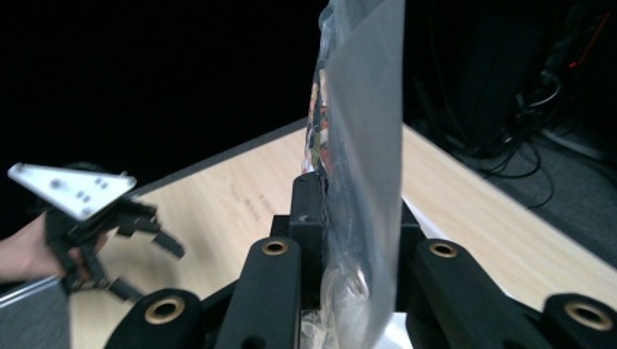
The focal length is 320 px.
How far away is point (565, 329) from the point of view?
0.052 metres

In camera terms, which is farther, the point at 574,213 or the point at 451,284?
the point at 574,213

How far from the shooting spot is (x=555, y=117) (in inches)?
59.67

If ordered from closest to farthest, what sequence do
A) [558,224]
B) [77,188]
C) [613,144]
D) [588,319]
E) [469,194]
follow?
[588,319]
[77,188]
[469,194]
[558,224]
[613,144]

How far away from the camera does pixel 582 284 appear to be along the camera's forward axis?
377mm

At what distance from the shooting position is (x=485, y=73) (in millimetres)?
1246

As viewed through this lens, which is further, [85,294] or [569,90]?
[569,90]

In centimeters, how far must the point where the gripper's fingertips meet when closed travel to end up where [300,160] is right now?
45.5

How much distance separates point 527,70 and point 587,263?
1010 millimetres

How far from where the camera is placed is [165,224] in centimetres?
48.6

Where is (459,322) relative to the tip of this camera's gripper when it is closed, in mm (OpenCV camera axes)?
(16, 16, -60)

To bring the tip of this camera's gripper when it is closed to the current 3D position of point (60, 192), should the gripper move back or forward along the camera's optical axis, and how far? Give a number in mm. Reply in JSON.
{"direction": "forward", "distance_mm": 175}

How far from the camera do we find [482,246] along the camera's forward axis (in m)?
0.421

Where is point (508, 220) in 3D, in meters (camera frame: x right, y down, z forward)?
(0.287, 0.064, 0.447)

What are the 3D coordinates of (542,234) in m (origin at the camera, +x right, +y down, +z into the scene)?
(0.319, 0.081, 0.426)

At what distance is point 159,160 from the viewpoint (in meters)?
0.760

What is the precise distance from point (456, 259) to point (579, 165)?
71.66 inches

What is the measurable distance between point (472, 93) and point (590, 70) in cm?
56.7

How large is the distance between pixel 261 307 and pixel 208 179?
520mm

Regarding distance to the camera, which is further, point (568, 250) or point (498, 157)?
point (498, 157)

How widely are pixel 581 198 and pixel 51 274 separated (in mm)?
1711

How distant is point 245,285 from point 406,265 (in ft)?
0.137

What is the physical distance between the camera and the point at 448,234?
1.439 feet

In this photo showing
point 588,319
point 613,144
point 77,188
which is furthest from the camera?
point 613,144

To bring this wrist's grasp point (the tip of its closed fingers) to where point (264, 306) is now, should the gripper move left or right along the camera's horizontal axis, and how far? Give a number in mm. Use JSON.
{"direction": "left", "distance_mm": 17}

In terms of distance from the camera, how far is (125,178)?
1.060 feet

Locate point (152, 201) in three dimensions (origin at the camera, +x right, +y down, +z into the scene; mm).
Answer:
(-258, 43, 522)
